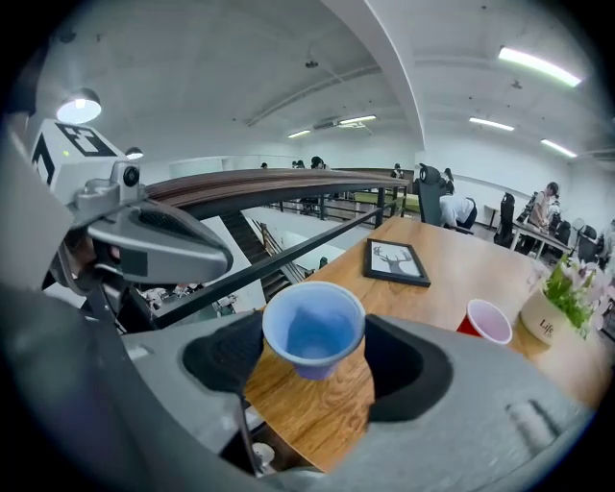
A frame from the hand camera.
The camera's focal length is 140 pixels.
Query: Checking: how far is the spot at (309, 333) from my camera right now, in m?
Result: 0.116 metres
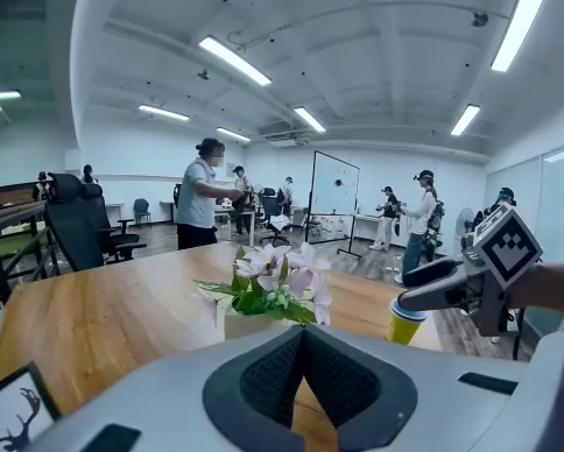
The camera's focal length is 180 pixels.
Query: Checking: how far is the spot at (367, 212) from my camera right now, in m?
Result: 4.628 metres
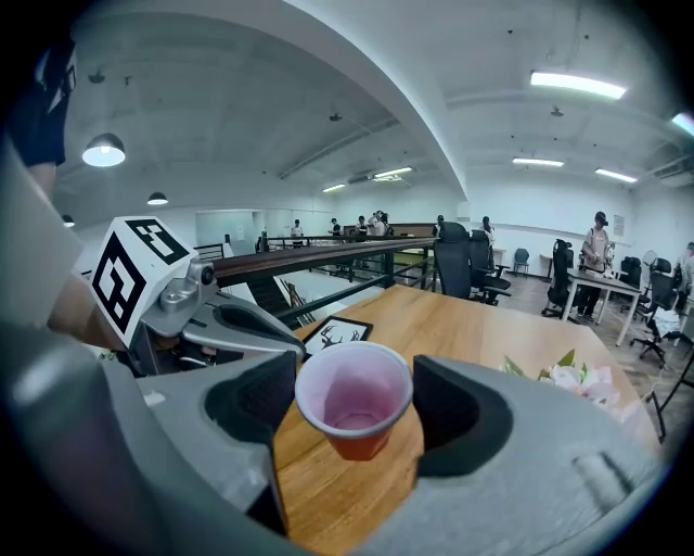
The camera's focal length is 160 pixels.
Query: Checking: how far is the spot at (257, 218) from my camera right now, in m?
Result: 5.516 metres
